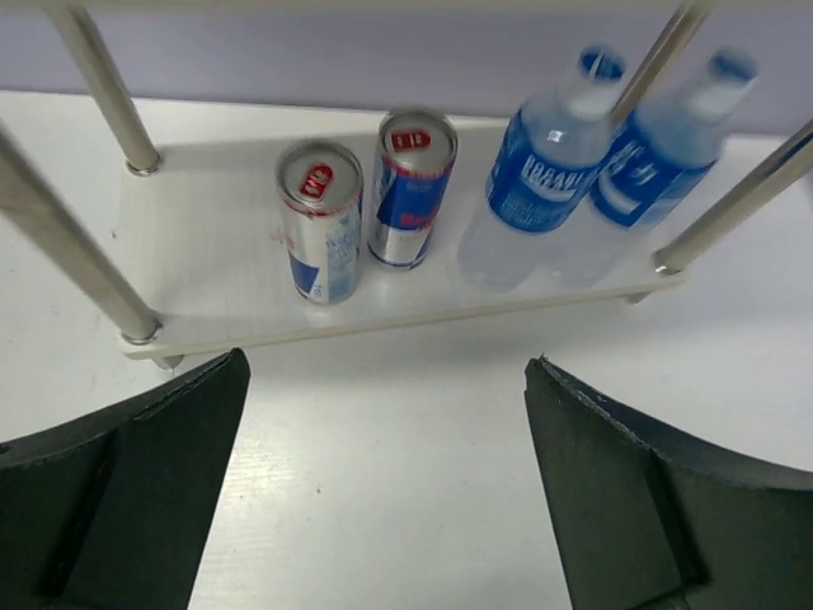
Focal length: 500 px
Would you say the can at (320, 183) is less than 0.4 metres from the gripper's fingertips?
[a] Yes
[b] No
a
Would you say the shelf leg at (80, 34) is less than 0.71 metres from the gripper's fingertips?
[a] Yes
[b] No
a
